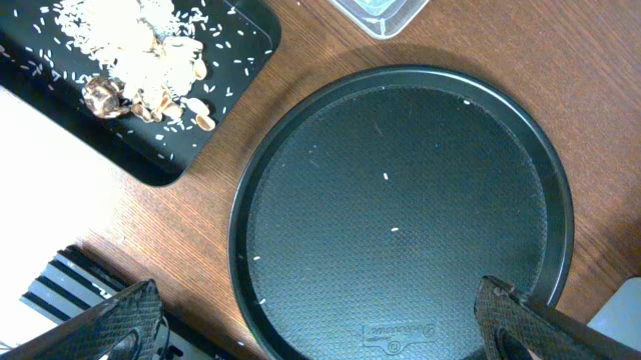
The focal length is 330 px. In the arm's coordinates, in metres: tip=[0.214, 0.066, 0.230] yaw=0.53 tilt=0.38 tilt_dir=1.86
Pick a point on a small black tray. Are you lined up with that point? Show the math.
Small black tray: at (154, 159)
Spot straight below the gripper: (299, 193)
Error right in the picture ≈ -0.142 m
Error up in the picture ≈ 0.035 m
Picture right, in the arm's axes = (cos(yaw), sin(yaw)) = (cos(0.53), sin(0.53)) = (0.863, 0.506)
Picture up, in the arm's axes = (-sin(yaw), cos(yaw)) = (-0.506, 0.863)
Move = error right * picture right + error up * picture up = -0.142 * (0.863, 0.506) + 0.035 * (-0.506, 0.863) = (-0.140, -0.042) m
Target = tip + move = (0.214, 0.066) + (-0.140, -0.042) = (0.074, 0.024) m
Length of the move = sqrt((-0.140)^2 + (-0.042)^2) = 0.146 m
Lined up (within 0.02 m)? 0.146 >= 0.02, so no
